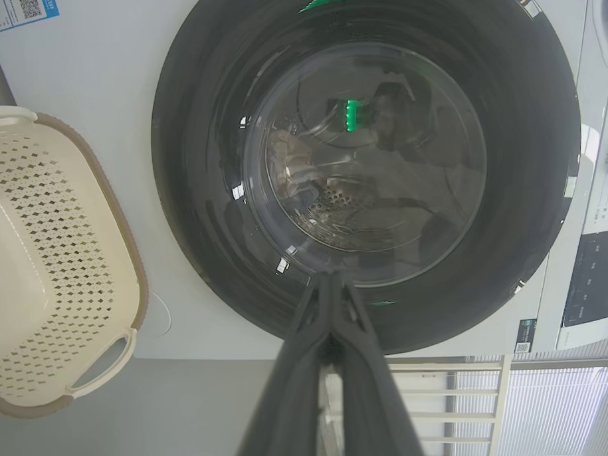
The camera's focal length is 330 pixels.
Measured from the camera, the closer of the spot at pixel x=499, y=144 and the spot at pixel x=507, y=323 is the spot at pixel x=499, y=144.
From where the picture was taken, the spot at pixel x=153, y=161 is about 41.0 centimetres away.
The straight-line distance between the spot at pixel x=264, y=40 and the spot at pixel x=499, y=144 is 27.7 centimetres.
